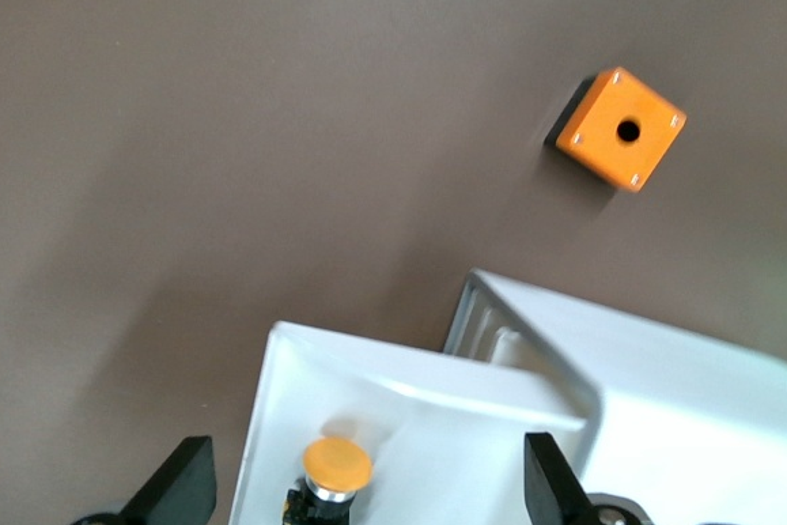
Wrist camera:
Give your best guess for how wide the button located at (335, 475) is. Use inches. 1.4
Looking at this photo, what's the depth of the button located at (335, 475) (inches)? 11.2
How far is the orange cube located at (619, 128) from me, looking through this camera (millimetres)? 442
